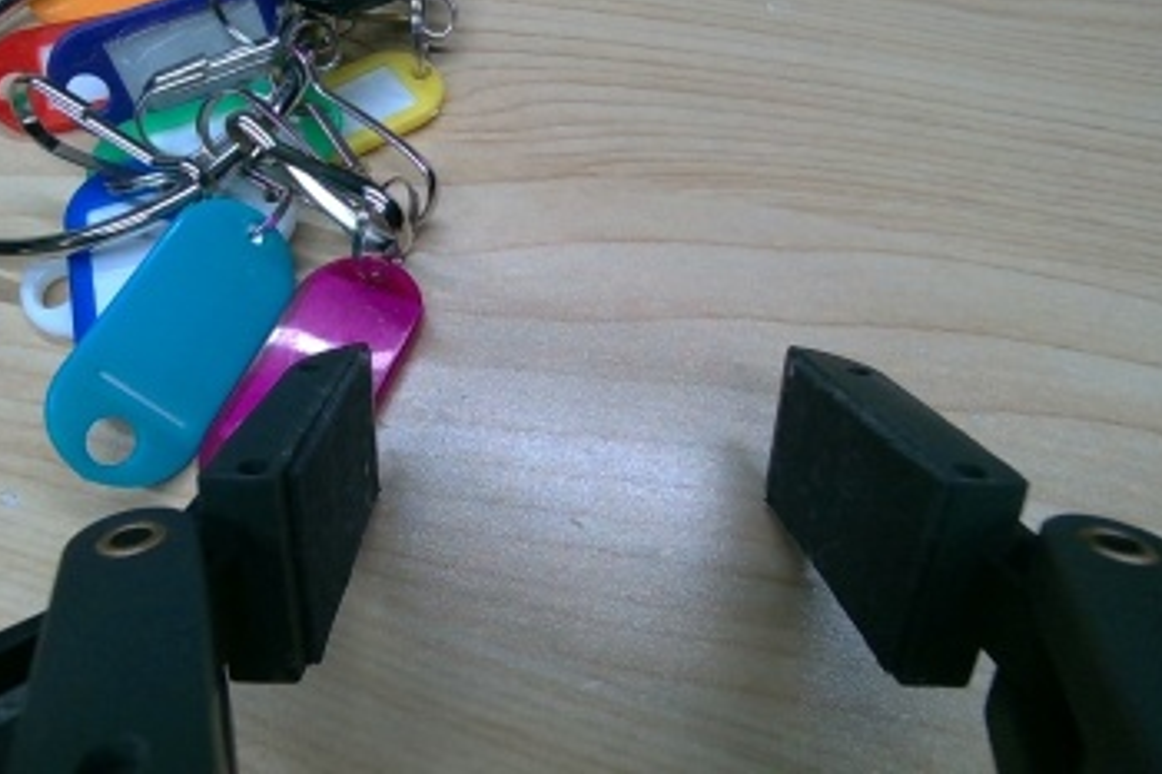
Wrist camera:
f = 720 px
Question: Which should a helper touch first if told to work through the objects from left to right in this photo, the light blue tag at (147, 373) or the pink tag at (360, 303)?
Answer: the light blue tag

Question: Should I advise someone starting from the pink tag at (360, 303) to search to the right in the image for the light blue tag at (147, 373)?
Answer: no

